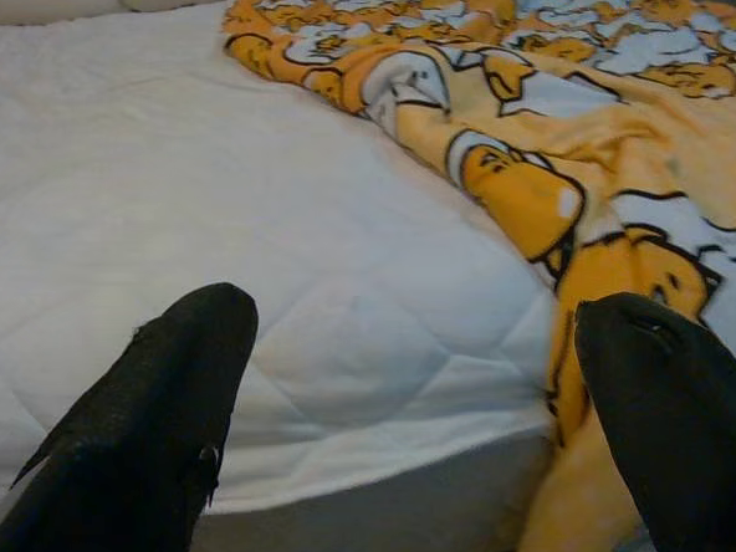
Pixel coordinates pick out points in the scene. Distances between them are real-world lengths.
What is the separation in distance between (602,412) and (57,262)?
0.480 m

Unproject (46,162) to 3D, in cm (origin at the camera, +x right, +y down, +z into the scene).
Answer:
(-37.9, -13.4, 60.2)

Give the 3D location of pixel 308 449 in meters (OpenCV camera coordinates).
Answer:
(-0.044, 0.130, 0.382)

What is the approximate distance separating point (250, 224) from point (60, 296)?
0.548ft

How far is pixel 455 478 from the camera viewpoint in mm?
410

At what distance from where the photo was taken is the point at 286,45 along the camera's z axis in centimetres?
77.5

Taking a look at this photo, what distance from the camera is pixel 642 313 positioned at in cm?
8.4

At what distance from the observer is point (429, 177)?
0.507 meters

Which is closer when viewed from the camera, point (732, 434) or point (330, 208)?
point (732, 434)

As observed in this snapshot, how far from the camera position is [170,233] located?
0.474m

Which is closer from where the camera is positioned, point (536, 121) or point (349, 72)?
point (536, 121)

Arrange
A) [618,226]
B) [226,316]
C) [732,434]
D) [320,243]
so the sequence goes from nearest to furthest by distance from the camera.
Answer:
[732,434], [226,316], [618,226], [320,243]

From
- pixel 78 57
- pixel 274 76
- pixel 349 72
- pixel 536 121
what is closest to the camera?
pixel 536 121

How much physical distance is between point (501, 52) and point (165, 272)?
0.469 m

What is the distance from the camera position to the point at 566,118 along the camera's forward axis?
51.2cm

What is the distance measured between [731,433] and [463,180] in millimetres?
414

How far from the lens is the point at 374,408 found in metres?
0.383

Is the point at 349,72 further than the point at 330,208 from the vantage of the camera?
Yes

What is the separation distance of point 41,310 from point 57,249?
0.263 ft

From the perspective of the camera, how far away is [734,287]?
13.68 inches

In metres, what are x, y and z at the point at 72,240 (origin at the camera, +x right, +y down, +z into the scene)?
(-0.274, -0.033, 0.474)

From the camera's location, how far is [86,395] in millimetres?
65

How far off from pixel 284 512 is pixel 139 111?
22.70 inches
